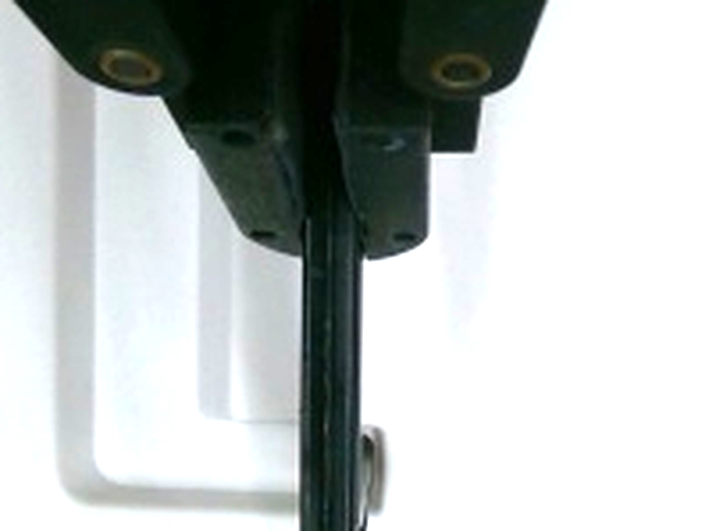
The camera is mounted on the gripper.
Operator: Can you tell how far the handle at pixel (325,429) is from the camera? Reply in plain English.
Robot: Estimated at 3.6in.
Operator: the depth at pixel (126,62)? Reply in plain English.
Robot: It's roughly 2.8in from the lens.
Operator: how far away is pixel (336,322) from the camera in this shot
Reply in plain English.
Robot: It's 3.6in away.
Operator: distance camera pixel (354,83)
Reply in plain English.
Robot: Close to 3.0in.
